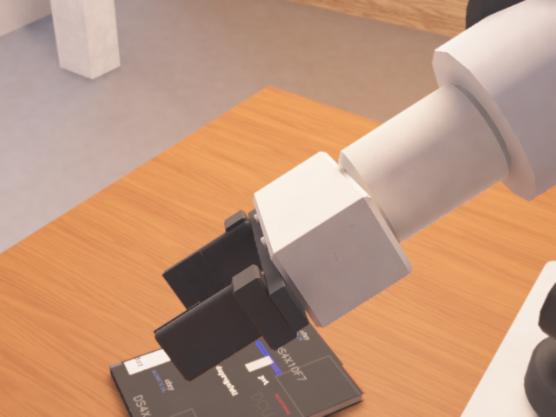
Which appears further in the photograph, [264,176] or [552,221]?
[264,176]

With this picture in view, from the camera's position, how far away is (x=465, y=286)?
0.831 meters

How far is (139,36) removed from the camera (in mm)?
3176

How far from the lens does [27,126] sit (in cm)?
252.4

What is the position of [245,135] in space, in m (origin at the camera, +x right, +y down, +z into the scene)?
(-0.047, -0.105, 1.086)

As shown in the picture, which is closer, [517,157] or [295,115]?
[517,157]

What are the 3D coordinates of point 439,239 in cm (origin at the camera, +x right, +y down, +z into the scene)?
(19.3, 3.7, 89.9)

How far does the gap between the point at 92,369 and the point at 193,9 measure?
9.654ft

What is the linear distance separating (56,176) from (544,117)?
216.8 centimetres

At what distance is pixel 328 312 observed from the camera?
0.248 metres

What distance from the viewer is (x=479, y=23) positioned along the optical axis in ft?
0.923

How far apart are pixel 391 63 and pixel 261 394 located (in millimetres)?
2505

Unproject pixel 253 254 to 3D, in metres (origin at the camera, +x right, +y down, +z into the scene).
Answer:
(-0.011, 0.020, 0.320)

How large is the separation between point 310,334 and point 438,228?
0.848 feet

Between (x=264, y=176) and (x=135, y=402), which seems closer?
(x=135, y=402)

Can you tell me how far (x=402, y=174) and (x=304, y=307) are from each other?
6.0 centimetres

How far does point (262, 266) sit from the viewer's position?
263mm

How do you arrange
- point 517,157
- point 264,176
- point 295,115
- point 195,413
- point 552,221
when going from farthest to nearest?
point 295,115 > point 264,176 > point 552,221 > point 195,413 > point 517,157

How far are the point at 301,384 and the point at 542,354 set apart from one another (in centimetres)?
22.7

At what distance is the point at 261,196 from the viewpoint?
0.316m

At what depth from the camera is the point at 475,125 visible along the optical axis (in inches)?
10.42

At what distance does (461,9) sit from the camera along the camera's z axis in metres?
3.189

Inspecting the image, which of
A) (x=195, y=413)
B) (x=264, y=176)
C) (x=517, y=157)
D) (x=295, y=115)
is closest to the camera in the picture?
(x=517, y=157)
